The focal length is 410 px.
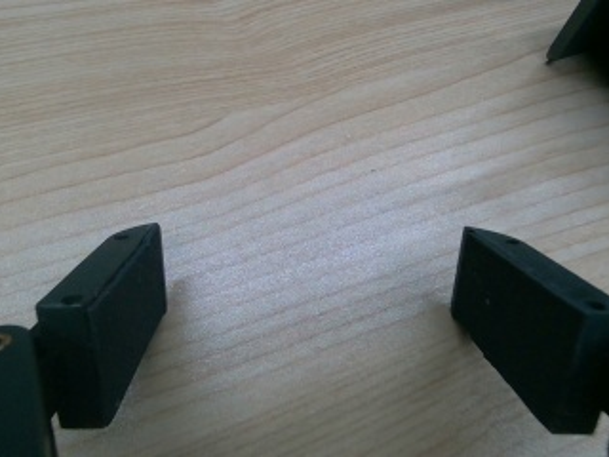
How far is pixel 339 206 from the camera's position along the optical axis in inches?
4.78

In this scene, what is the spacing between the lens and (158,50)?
0.479ft

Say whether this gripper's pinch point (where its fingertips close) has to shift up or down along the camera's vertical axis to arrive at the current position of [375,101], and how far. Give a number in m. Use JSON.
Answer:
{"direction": "up", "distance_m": 0.050}

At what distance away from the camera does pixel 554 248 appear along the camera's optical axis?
0.12m

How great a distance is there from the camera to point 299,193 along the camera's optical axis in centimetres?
12.2

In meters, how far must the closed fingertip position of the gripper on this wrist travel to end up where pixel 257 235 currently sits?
0.01

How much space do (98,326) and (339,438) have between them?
59 millimetres

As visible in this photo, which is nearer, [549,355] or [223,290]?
[549,355]

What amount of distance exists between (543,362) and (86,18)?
7.05 inches

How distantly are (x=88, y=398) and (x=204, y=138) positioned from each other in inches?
3.40

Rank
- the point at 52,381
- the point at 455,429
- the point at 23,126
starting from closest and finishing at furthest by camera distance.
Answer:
the point at 52,381
the point at 455,429
the point at 23,126

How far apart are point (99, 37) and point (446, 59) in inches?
5.05

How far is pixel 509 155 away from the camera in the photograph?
0.14 metres

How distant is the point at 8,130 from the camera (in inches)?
4.88

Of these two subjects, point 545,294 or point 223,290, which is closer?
point 545,294

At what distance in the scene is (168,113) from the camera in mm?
133

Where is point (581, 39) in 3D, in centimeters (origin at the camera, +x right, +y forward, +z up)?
(9.6, 15.2, 6.6)

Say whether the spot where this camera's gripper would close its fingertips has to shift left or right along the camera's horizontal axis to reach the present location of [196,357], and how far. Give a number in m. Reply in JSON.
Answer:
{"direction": "left", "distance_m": 0.026}

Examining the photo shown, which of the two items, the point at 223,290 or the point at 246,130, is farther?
the point at 246,130

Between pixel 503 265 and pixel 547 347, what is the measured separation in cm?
1.6

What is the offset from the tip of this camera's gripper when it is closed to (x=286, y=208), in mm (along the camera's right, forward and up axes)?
(-5, 6, 13)

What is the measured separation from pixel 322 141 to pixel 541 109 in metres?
0.08

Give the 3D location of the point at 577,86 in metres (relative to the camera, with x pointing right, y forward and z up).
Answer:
(0.096, 0.153, 0.050)

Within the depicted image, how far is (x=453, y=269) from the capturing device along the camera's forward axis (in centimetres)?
11.5

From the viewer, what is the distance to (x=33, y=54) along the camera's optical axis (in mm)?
140

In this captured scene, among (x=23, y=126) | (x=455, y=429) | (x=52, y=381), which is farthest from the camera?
(x=23, y=126)

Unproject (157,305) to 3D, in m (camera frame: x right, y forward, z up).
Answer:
(-0.033, 0.091, -0.017)
